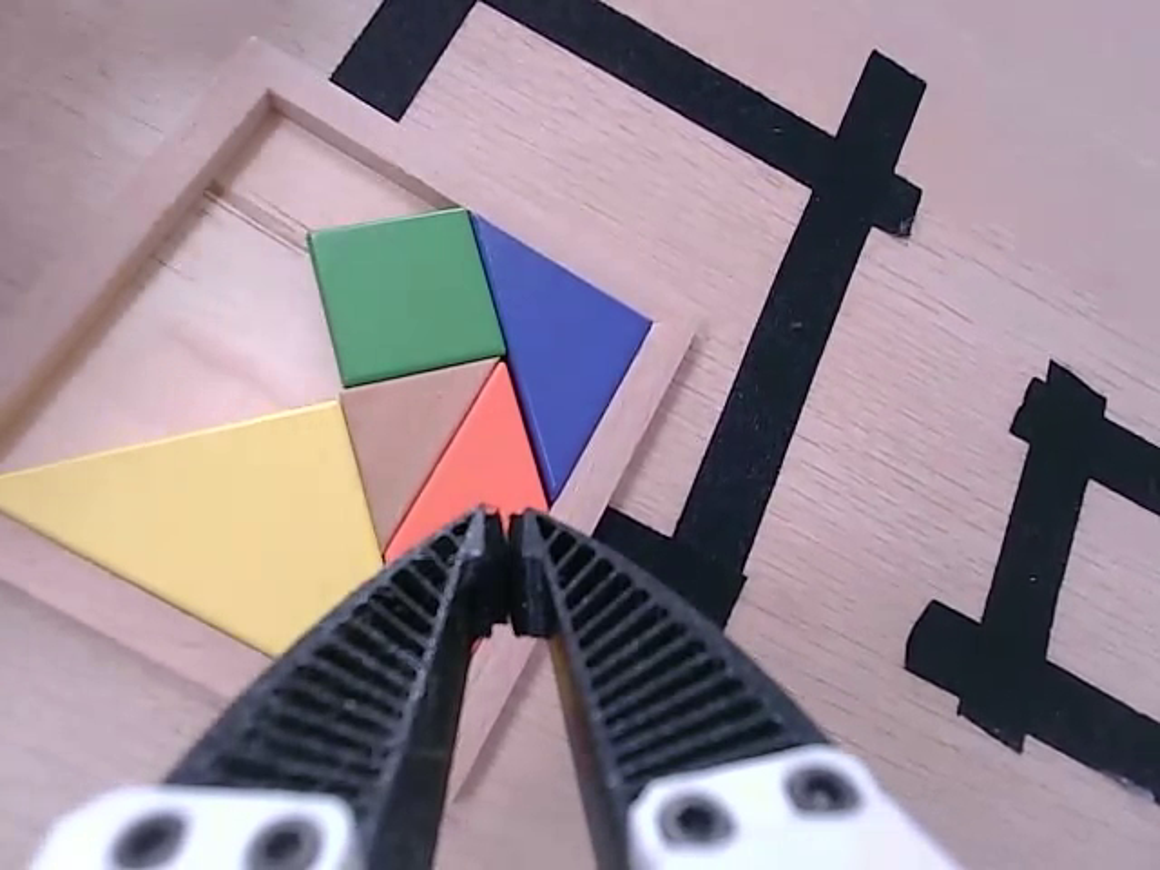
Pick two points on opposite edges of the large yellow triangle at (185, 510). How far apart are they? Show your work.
Real size ≈ 3.7 cm
Opposite edges: (170, 440), (211, 625)
Apparent size = sqrt((211 - 170)^2 + (625 - 440)^2) = 189 px
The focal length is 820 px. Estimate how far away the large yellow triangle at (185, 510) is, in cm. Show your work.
Depth = focal length * real size / apparent size = 820 * 3.7 / 189 = 16.1 cm
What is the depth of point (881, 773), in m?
0.18
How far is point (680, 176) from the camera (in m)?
0.21
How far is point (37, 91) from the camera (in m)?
0.18
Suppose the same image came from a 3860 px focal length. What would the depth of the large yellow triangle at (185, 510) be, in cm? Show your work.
Depth = focal length * real size / apparent size = 3860 * 3.7 / 189 = 75.6 cm
